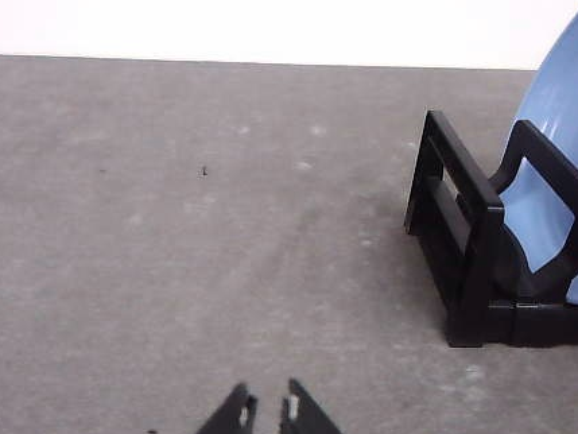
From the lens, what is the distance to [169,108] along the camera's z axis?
23.04 inches

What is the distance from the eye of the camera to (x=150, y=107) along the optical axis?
1.914 ft

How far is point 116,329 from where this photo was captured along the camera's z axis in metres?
0.30

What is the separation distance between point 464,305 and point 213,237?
0.16 metres

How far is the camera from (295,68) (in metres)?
0.71

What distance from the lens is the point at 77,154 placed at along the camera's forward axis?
0.49m

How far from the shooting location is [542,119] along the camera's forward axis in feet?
1.29

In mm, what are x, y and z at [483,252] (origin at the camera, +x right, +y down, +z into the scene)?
(89, 17, 283)

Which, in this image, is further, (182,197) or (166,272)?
(182,197)

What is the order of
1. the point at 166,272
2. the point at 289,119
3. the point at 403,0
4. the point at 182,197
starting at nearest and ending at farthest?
the point at 166,272 → the point at 182,197 → the point at 289,119 → the point at 403,0

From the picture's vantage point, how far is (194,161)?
0.49 meters

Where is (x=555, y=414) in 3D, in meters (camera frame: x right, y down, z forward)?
(0.118, 0.088, 0.272)

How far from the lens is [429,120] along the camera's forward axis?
37.6 centimetres

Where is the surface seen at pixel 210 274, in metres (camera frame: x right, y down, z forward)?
(-0.045, 0.033, 0.352)

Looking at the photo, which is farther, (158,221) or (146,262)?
(158,221)

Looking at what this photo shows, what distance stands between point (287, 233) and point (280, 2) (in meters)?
0.39

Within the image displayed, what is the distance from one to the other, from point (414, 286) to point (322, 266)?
5.4 cm

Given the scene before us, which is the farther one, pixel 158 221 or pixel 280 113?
pixel 280 113

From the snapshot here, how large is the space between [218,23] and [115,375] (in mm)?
519

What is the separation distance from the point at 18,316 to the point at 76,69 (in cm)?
43.3

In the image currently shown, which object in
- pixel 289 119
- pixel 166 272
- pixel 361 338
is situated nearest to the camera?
pixel 361 338

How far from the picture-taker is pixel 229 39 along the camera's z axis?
28.16 inches

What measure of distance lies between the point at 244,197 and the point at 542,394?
23.3 centimetres
